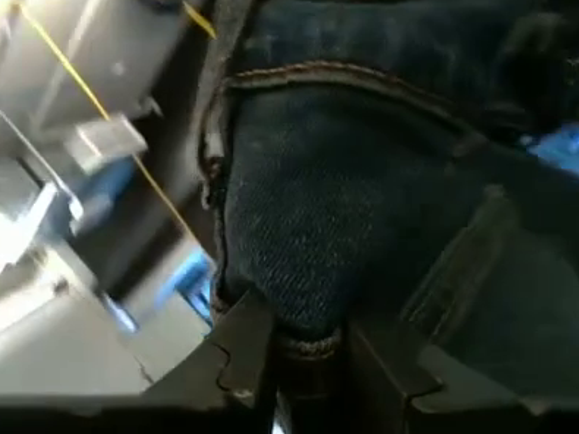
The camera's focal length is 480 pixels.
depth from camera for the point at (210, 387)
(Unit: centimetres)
5.9 cm or so.

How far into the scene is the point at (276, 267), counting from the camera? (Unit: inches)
3.7 in.

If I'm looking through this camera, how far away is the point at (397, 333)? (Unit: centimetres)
Close to 7.6 cm.

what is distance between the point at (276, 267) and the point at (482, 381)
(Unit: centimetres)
Estimated: 4.3 cm.

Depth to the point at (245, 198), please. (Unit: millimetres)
Roughly 101 mm.

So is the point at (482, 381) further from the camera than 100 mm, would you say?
No

